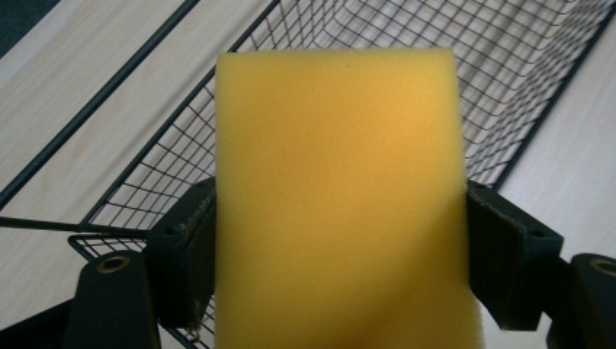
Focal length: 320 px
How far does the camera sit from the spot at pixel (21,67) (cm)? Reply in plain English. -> The distance between the lens and the spot at pixel (21,67) is 25.8 centimetres.
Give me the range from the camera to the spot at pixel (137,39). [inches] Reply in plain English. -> The z-distance from the camera to the spot at pixel (137,39) is 10.1 inches.
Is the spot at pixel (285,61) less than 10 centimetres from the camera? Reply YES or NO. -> YES.
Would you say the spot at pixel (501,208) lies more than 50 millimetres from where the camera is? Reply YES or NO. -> YES.
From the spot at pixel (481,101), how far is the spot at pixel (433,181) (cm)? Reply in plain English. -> The distance from the spot at pixel (481,101) to the spot at pixel (433,181) is 18.9 centimetres.
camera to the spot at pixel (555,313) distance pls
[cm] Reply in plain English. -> The camera sees the spot at pixel (555,313) at a depth of 6.5 centimetres.
